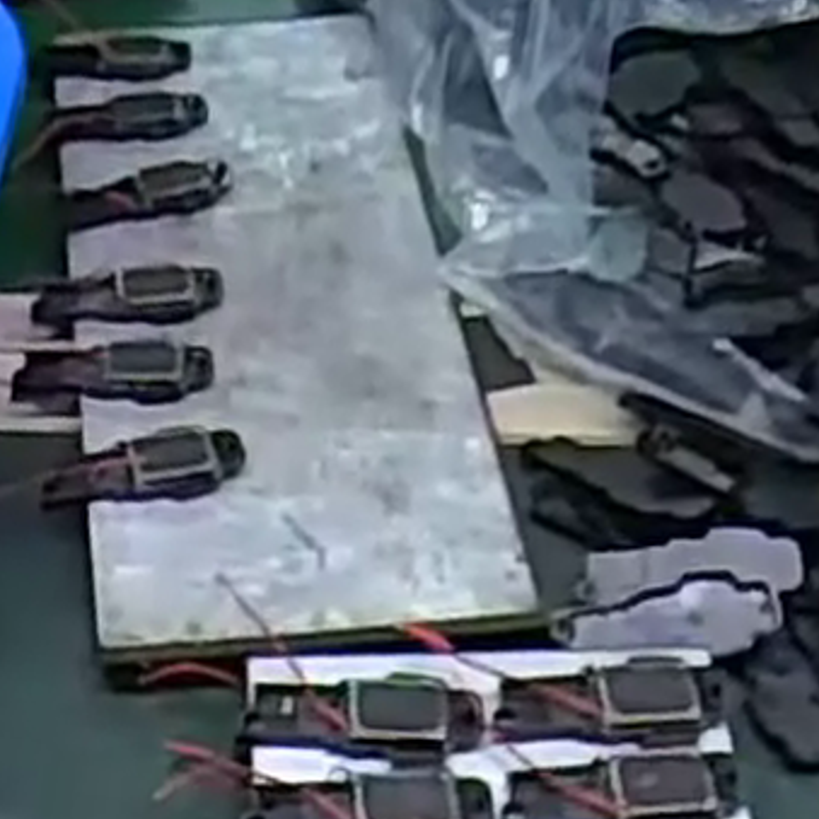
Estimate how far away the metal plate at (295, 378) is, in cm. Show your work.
Edge pixels: (271, 19), (320, 640)
Actual size ≈ 13.2 cm
Size in the image = √((320 − 271)² + (640 − 19)²) = 623 px
Focal length ≈ 1860 px
Distance = focal length × actual size / size in the image = 1860 × 13.2 / 623 = 39.4 cm
